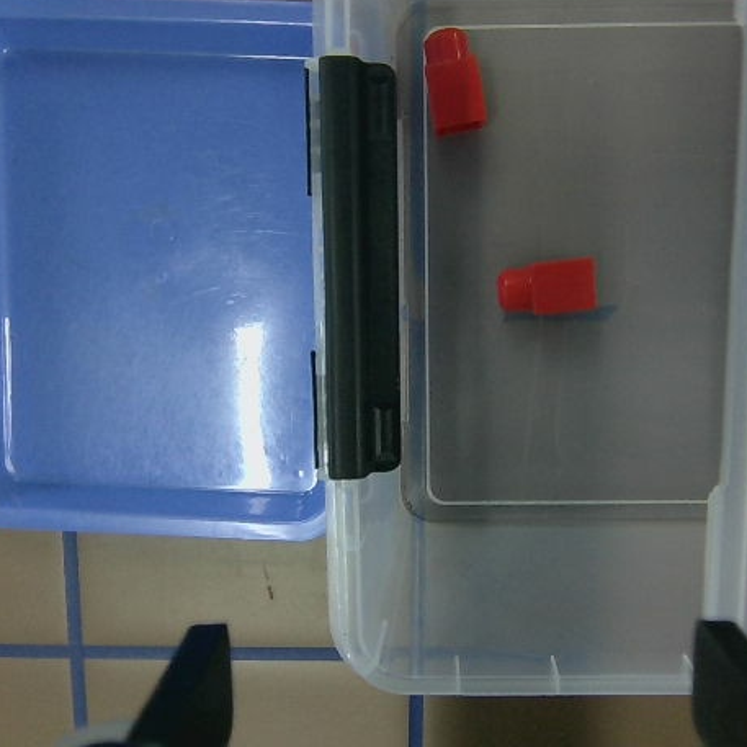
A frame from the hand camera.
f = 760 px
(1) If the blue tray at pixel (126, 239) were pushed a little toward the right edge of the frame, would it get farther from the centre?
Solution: No.
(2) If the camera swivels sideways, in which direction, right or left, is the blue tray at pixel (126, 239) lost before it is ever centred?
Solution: Right.
